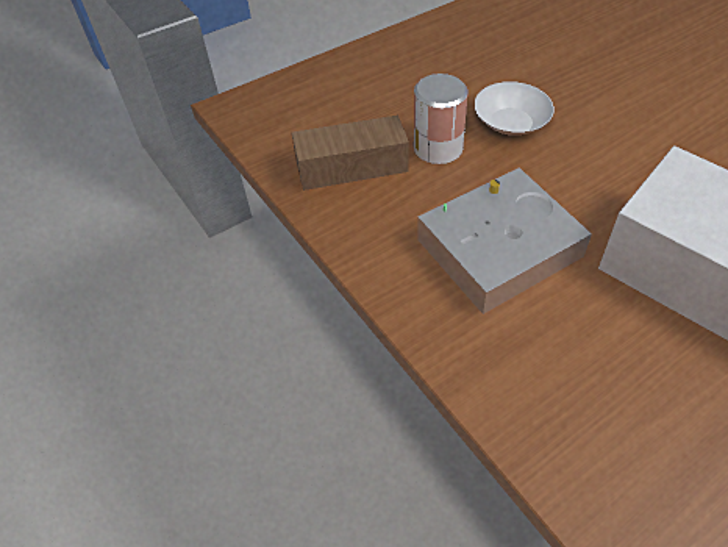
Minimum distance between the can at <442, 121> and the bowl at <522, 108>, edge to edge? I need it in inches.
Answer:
about 1.3 inches
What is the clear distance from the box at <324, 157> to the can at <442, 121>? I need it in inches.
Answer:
about 0.7 inches
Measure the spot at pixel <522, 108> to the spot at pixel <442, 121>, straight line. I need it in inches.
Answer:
about 7.8 inches
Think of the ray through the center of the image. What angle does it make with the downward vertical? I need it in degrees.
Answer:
about 38 degrees
